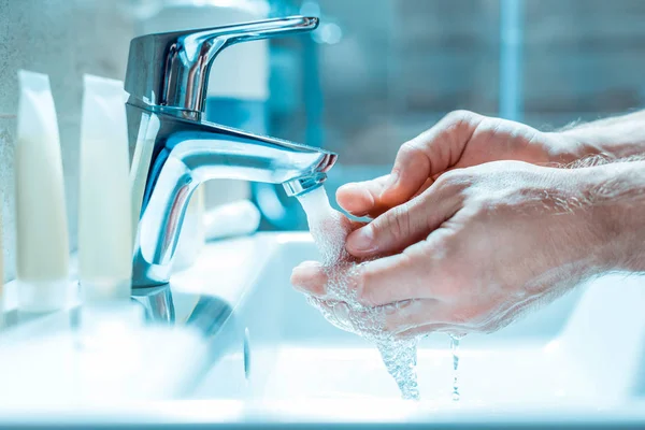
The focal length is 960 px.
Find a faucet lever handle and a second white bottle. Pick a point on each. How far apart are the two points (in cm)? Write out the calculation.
Faucet lever handle: pixel (191, 59), depth ≈ 57.2 cm
Second white bottle: pixel (104, 194), depth ≈ 50.5 cm
Difference in the image plane ≈ 9.0 cm
Depth difference = 57.2 - 50.5 = 6.7 cm
Total distance = √(difference in the image plane² + depth difference²) = √(9.0² + 6.7²) = 11.2 cm
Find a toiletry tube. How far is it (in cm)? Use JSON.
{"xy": [39, 201], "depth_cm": 51.8}
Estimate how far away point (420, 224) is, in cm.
52.2
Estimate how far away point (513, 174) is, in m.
0.516
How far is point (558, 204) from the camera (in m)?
0.501
